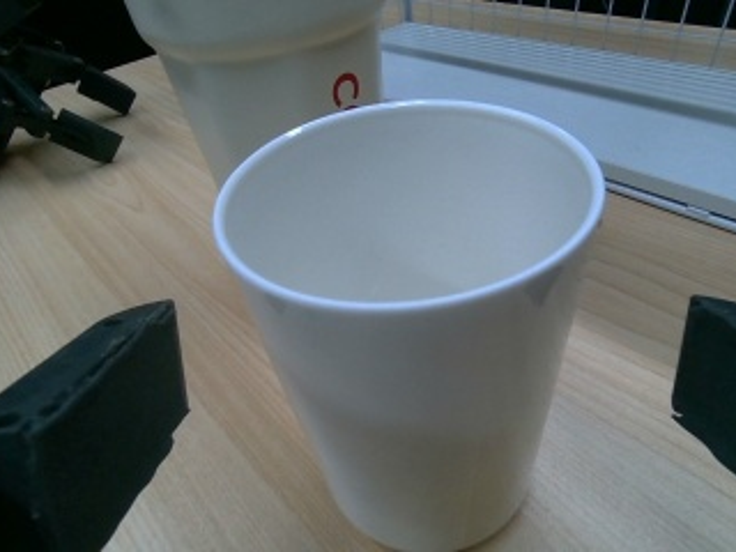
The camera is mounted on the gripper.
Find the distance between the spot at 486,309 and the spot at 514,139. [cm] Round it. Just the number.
5
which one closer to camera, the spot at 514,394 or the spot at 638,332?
spot at 514,394
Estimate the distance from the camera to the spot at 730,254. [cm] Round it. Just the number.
22
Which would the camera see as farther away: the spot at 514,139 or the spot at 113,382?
spot at 514,139
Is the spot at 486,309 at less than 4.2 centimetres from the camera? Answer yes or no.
No
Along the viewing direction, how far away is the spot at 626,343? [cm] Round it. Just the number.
19
